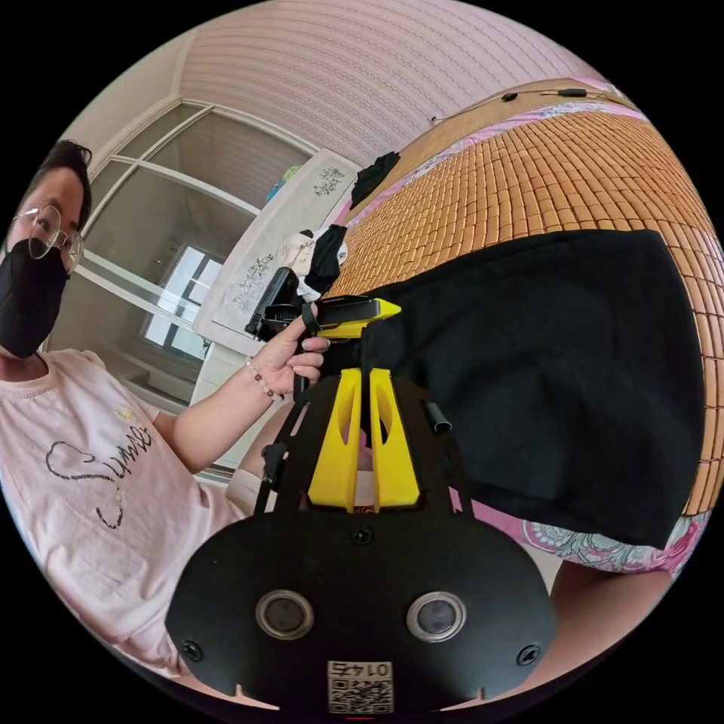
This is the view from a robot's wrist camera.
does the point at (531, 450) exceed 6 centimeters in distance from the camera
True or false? True.
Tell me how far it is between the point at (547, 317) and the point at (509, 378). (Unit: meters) Around 0.073 meters.
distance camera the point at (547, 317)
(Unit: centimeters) It's roughly 15.7 centimeters from the lens.
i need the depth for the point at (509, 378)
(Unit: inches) The point at (509, 378) sits about 7.0 inches away.
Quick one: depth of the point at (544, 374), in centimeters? Maybe 15.1 centimeters.
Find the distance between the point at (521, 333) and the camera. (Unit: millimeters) Depth: 178 millimeters.
